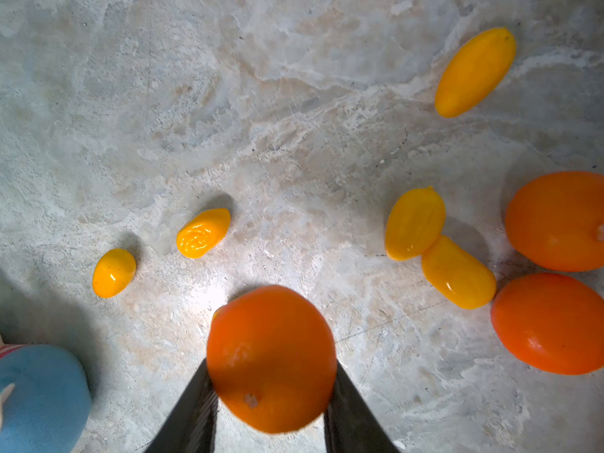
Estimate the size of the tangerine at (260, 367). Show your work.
Real span ≈ 3.8 cm
Endpoints: (216, 392), (330, 329)
Span in the image = √((330 - 216)² + (392 - 329)²) = 130 px
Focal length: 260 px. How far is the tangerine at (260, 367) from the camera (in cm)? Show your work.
Depth = focal length × real span / span in the image = 260 × 3.8 / 130 = 7.6 cm
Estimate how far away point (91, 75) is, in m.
0.186
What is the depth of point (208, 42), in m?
0.164
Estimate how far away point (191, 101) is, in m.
0.170
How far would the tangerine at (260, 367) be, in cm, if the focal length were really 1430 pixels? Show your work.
Depth = focal length × real span / span in the image = 1430 × 3.8 / 130 = 41.8 cm
